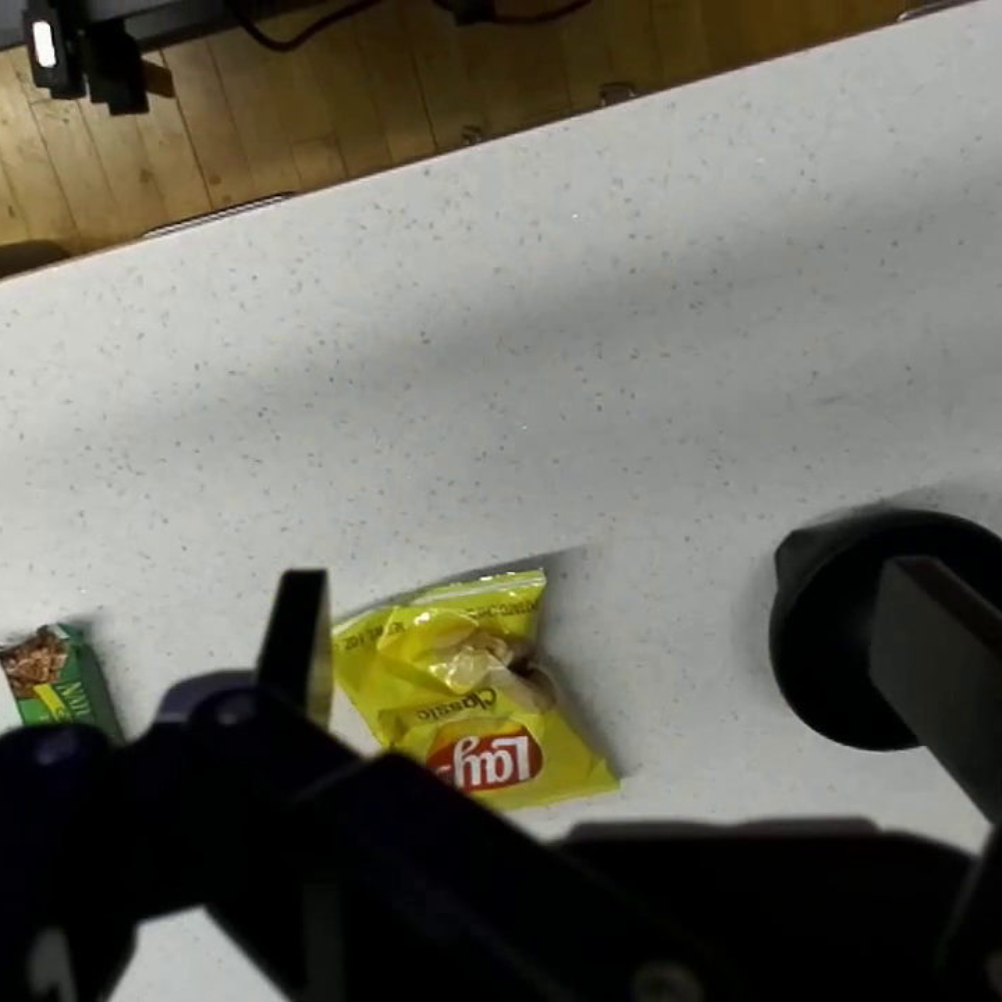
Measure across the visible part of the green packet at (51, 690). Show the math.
True span ≈ 4.4 cm
Opposite edges: (19, 709), (99, 664)
Span in the image = √((99 − 19)² + (709 − 664)²) = 92 px
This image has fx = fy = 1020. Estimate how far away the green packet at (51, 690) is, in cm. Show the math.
Distance from the camera = focal length × true span ÷ span in the image = 1020 × 4.4 ÷ 92 = 48.8 cm
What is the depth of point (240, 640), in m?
0.53
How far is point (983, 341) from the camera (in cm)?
48.8
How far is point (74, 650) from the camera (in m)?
0.51
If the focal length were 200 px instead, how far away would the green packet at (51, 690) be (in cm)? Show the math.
Distance from the camera = focal length × true span ÷ span in the image = 200 × 4.4 ÷ 92 = 9.6 cm
